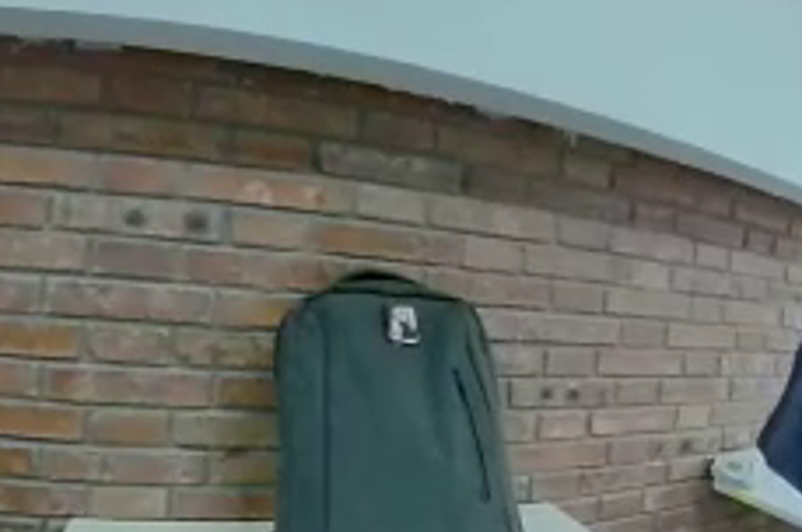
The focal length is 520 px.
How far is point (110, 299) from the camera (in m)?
0.679
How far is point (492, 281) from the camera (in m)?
0.856
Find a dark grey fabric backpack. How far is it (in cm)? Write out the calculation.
Position in the image: (390, 397)
Edge pixels: (281, 418), (499, 418)
Apparent span = 499 - 281 = 218 px
True span ~ 26.4 cm
Depth = focal length * true span / apparent span = 520 * 26.4 / 218 = 63.0 cm
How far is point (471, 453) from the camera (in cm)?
59.0
